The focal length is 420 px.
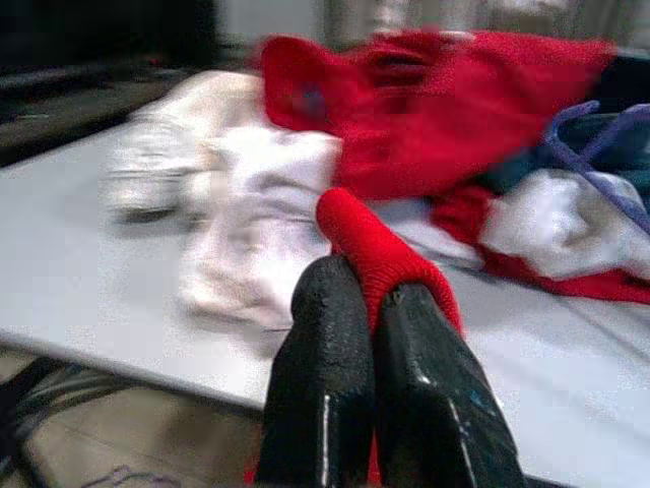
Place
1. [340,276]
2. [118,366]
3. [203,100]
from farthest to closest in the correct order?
1. [203,100]
2. [118,366]
3. [340,276]

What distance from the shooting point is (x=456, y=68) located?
0.273 meters

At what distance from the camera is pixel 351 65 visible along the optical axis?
31.3cm

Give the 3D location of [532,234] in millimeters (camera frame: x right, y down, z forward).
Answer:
(133, -6, 268)

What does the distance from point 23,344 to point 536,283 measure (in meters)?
0.366

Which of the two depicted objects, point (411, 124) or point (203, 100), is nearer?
point (411, 124)

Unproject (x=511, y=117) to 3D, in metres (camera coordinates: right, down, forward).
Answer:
(0.123, -0.084, 0.277)

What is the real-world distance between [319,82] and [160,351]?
219 millimetres

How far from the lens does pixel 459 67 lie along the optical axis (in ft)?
0.898

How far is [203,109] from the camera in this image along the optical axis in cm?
39.6

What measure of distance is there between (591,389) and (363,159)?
19.7 cm

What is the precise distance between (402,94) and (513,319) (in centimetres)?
17.8

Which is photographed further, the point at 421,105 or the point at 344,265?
the point at 421,105

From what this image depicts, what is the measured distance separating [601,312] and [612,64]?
6.62 inches

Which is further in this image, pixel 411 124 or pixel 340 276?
pixel 411 124

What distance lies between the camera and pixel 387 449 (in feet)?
0.205

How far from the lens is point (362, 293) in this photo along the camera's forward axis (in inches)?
2.87

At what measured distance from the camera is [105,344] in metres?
0.277

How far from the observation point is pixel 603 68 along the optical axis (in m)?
0.279

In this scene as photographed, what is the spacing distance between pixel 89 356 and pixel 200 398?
86mm

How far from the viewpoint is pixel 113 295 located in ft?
1.008

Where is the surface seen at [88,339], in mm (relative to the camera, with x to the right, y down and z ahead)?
(-164, 66, 283)

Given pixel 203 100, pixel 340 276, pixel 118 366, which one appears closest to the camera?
pixel 340 276
